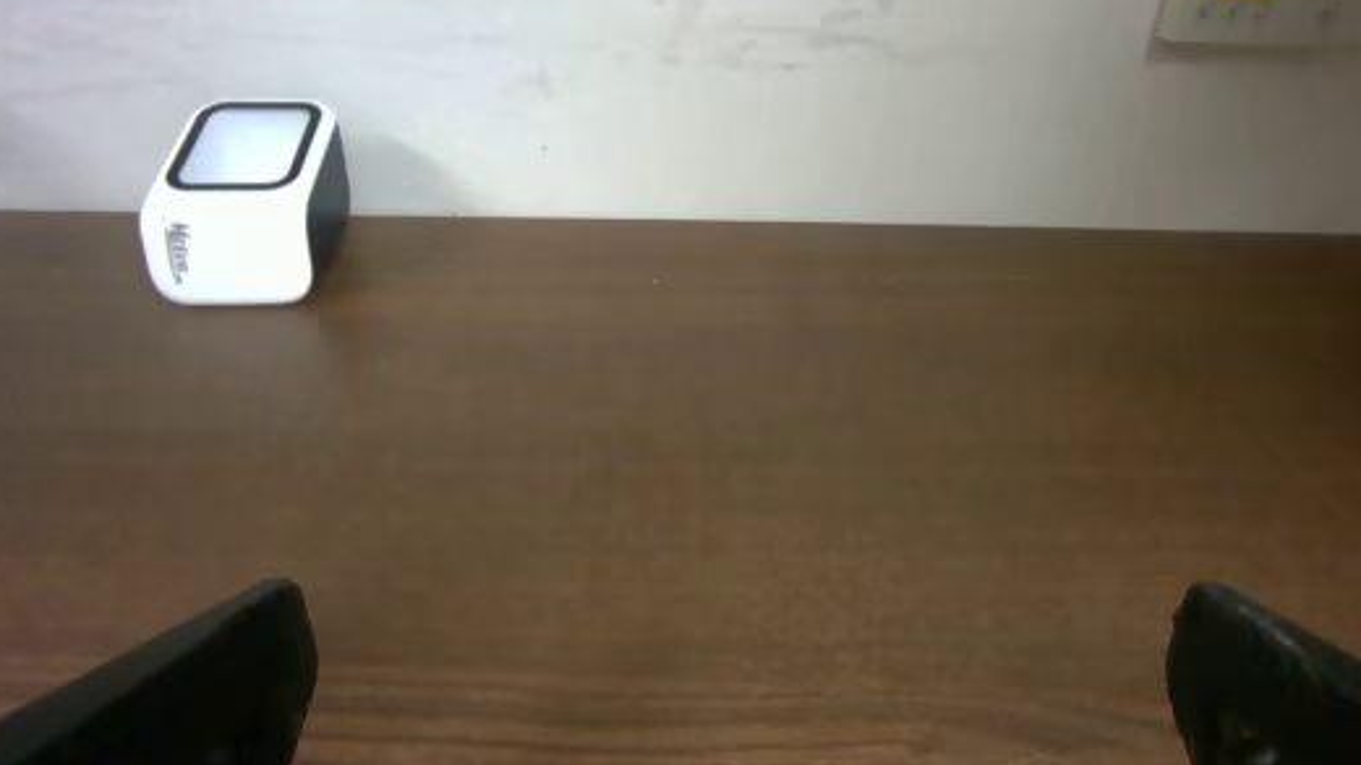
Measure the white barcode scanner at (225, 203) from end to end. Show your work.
True span ≈ 11.6 cm
Edges: (144, 203), (348, 203)
Span in the image = 348 - 144 = 204 px
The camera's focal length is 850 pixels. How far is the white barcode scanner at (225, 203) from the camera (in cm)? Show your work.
Distance = focal length · true span / span in the image = 850 · 11.6 / 204 = 48.3 cm
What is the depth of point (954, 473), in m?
0.388
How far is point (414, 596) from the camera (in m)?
0.313
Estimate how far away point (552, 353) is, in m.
0.465
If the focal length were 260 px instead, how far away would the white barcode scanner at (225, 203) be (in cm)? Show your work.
Distance = focal length · true span / span in the image = 260 · 11.6 / 204 = 14.8 cm
